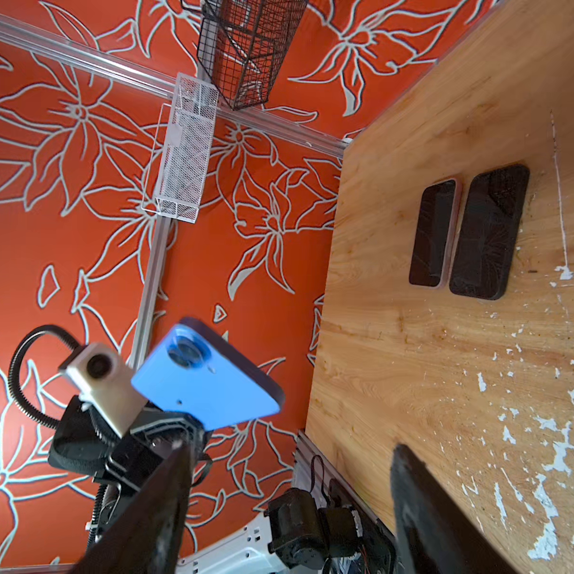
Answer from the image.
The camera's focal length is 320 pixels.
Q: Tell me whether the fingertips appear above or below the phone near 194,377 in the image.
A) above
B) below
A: B)
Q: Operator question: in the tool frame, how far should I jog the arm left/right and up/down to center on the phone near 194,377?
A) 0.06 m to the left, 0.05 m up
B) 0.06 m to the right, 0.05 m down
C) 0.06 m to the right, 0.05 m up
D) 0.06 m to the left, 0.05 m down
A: D)
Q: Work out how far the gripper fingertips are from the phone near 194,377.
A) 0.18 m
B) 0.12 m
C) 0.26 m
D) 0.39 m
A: B)
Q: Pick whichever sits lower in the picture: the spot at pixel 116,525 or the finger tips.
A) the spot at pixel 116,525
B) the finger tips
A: A)
